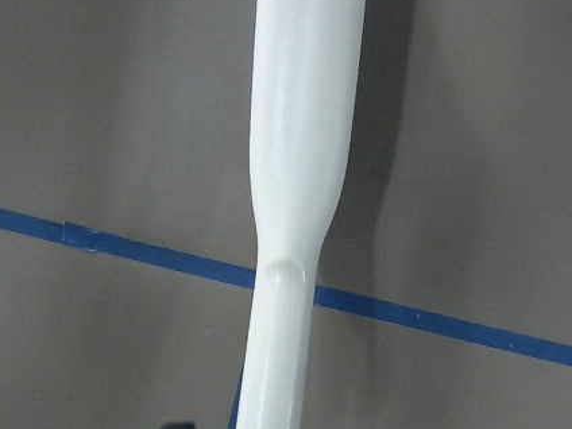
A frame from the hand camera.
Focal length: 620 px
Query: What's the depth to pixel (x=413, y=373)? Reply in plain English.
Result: The estimated depth of pixel (x=413, y=373) from the camera is 30.3 cm.
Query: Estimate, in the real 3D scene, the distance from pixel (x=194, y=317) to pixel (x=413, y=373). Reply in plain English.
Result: Taking depth into account, pixel (x=194, y=317) and pixel (x=413, y=373) are 11.0 cm apart.
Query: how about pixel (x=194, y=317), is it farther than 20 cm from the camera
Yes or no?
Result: yes
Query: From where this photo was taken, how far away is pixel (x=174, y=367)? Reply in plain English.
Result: In this image, the depth of pixel (x=174, y=367) is roughly 31.6 cm.
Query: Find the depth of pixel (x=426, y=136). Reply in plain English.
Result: The depth at pixel (x=426, y=136) is 27.8 cm.
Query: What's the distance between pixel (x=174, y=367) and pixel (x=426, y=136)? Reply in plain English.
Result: Pixel (x=426, y=136) lies at a distance from pixel (x=174, y=367) of about 16.6 cm.
